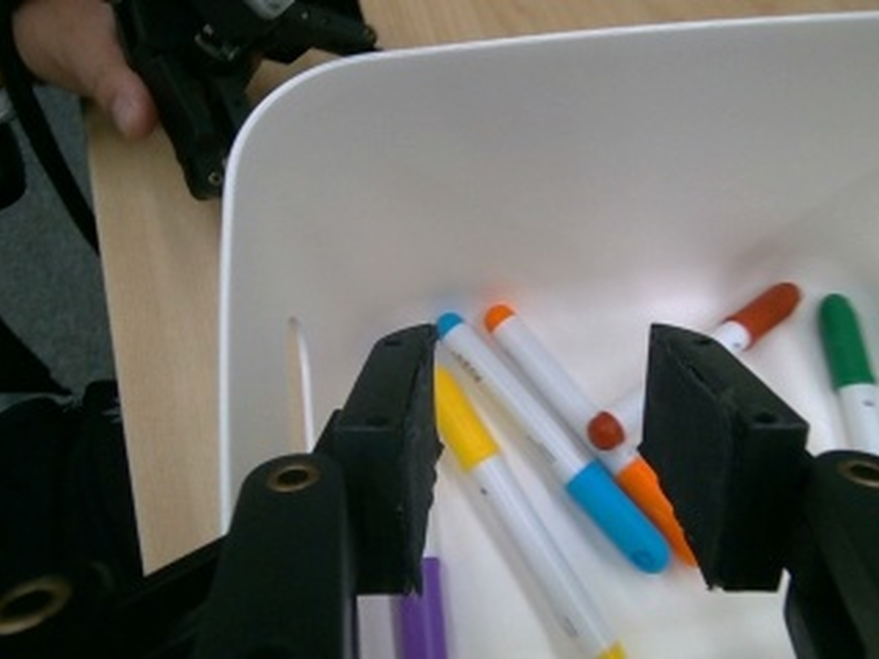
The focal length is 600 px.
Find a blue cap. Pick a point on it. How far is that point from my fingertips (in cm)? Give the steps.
Where the fingertips would meet: at (538, 364), depth ≈ 11.2 cm
Blue cap: at (594, 490), depth ≈ 22.7 cm
Ahead = object depth − fingertip depth = 22.7 − 11.2 = 11.5 cm
Right of the fingertips ≈ 3.1 cm
Down from the fingertips ≈ 5.5 cm
Total distance = √(ahead² + right² + down²) = √(11.5² + 3.1² + 5.5²) = 13.1 cm
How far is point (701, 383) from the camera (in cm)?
8.1
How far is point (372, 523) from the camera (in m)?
0.072
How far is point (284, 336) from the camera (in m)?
0.152
